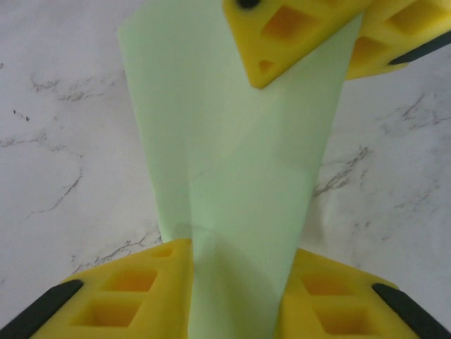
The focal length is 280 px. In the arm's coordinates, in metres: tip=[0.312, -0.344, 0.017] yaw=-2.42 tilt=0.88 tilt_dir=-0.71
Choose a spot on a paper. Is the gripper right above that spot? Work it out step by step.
Paper: at (232, 141)
Where the gripper would land: (227, 254)
Offset right in the image ≈ 0.005 m
Offset up in the image ≈ 0.032 m
Image right, in the arm's axes = (cos(yaw), sin(yaw)) = (cos(-2.42), sin(-2.42)) = (-0.751, -0.661)
Image up, in the arm's axes = (-sin(yaw), cos(yaw)) = (0.661, -0.751)
Move = offset right × image right + offset up × image up = 0.005 × (-0.751, -0.661) + 0.032 × (0.661, -0.751) = (0.017, -0.027) m
Goal = tip + move = (0.312, -0.344) + (0.017, -0.027) = (0.329, -0.371) m
Distance to move = √(0.017² + (-0.027)²) = 0.032 m
Lined up (within 0.02 m)? 0.032 ≥ 0.02, so no
